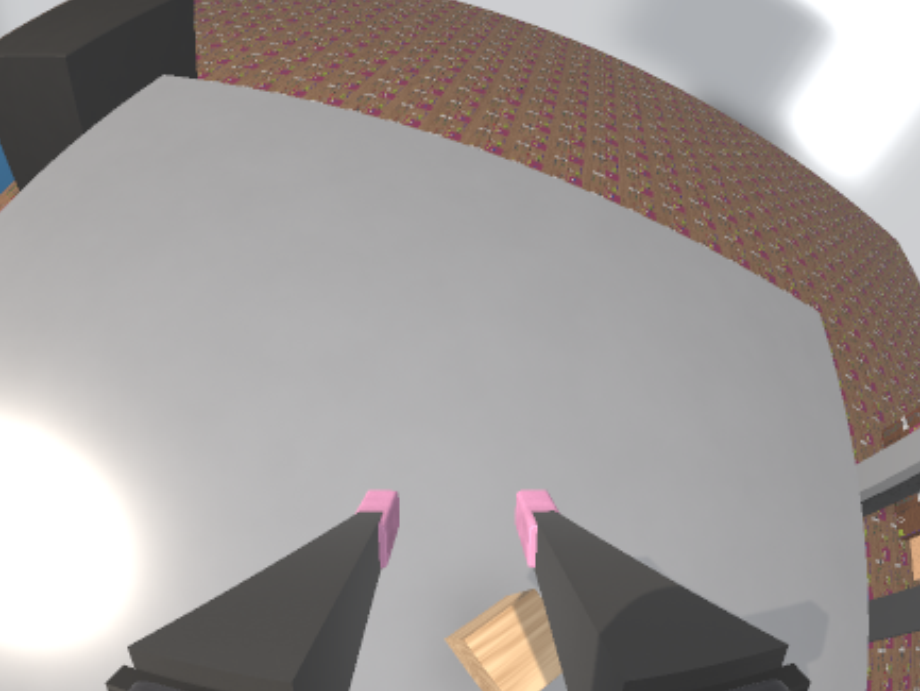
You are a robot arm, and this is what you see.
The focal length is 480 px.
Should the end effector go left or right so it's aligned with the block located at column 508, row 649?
right

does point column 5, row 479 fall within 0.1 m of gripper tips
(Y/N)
N

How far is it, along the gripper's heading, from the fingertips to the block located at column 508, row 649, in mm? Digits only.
28

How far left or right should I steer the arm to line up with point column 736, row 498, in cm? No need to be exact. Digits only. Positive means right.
20

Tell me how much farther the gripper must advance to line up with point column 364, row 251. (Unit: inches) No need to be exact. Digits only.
7

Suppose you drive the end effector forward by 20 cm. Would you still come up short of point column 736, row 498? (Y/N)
N

